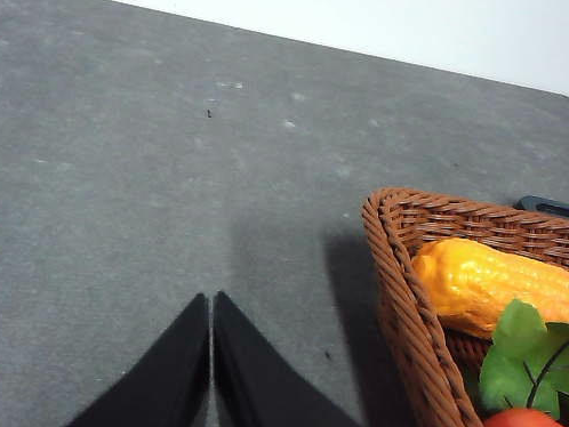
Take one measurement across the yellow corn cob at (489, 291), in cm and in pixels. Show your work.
Actual size ≈ 4.6 cm
Edge pixels: (476, 336), (502, 252)
Size in pixels = √((502 - 476)² + (336 - 252)²) = 88 px
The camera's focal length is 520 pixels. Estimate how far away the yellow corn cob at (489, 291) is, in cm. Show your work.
Distance from the camera = focal length · actual size / size in pixels = 520 · 4.6 / 88 = 27.2 cm
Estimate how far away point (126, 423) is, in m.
0.074
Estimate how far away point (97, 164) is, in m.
0.380
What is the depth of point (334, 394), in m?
0.258
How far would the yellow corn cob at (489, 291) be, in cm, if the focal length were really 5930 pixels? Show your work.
Distance from the camera = focal length · actual size / size in pixels = 5930 · 4.6 / 88 = 310.0 cm
